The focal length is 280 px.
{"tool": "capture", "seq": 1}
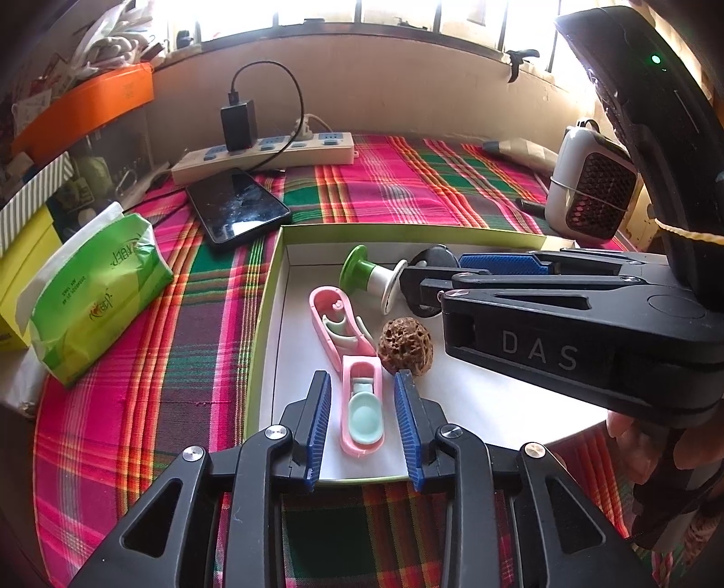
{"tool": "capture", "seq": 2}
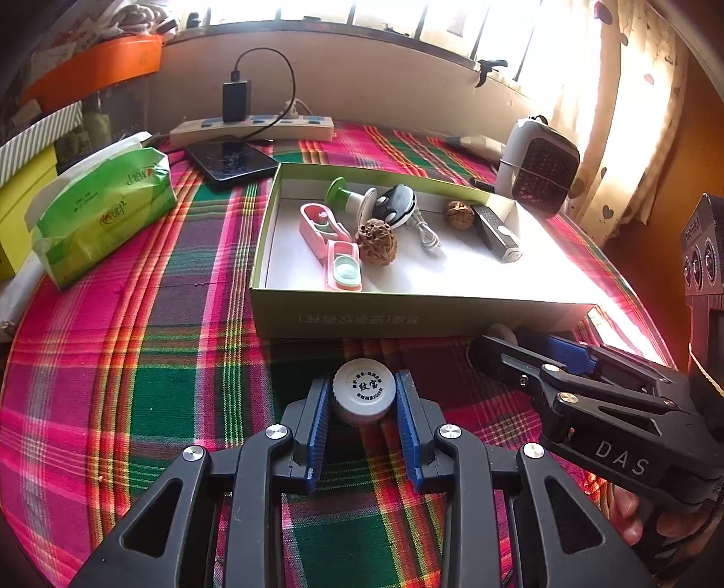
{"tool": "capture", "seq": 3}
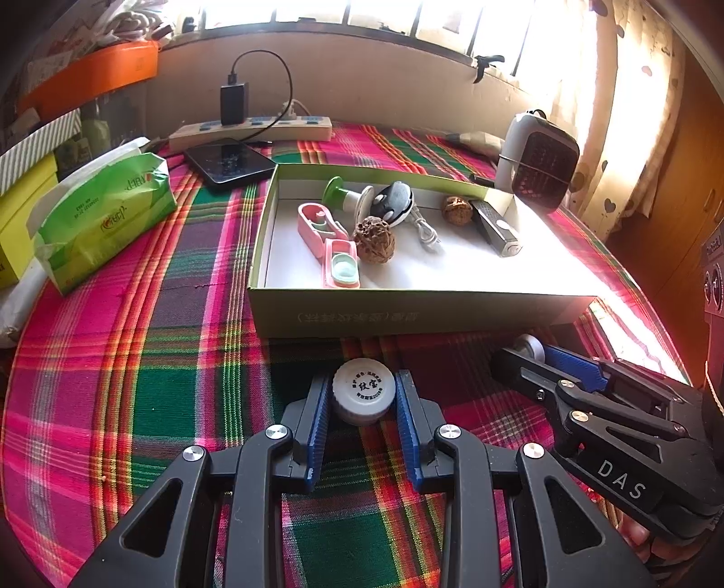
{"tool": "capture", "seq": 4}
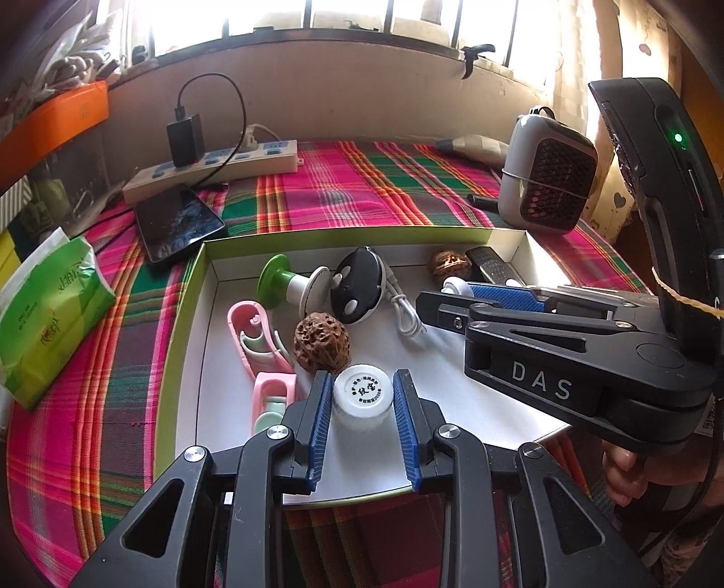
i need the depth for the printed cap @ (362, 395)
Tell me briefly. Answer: The printed cap @ (362, 395) is at a depth of 4 in.
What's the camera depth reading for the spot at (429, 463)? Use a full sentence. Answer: The spot at (429, 463) lies at roughly 3 in from the camera.
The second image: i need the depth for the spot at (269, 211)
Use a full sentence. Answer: Looking through the camera, the spot at (269, 211) is about 6 in away.
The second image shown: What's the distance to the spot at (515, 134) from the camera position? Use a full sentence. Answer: Looking through the camera, the spot at (515, 134) is about 10 in away.
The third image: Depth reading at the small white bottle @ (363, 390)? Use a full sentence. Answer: Looking through the camera, the small white bottle @ (363, 390) is about 4 in away.
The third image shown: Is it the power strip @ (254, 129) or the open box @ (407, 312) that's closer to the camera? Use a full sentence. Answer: From the camera's viewpoint, the closer of the power strip @ (254, 129) and the open box @ (407, 312) is the open box.
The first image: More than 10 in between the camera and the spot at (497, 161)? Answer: Yes.
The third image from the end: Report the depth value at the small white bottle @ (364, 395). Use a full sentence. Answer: The range from the camera to the small white bottle @ (364, 395) is 4 in.
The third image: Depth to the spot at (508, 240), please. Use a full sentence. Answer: The camera sees the spot at (508, 240) at a depth of 8 in.
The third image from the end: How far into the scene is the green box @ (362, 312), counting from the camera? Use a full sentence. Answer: The photo places the green box @ (362, 312) at a depth of 5 in.
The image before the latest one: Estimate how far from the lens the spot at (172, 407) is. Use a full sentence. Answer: The photo places the spot at (172, 407) at a depth of 4 in.
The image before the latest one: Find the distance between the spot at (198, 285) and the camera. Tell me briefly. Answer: The scene depth at the spot at (198, 285) is 6 in.
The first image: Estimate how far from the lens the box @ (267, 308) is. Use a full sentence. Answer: The box @ (267, 308) has a depth from the camera of 5 in.
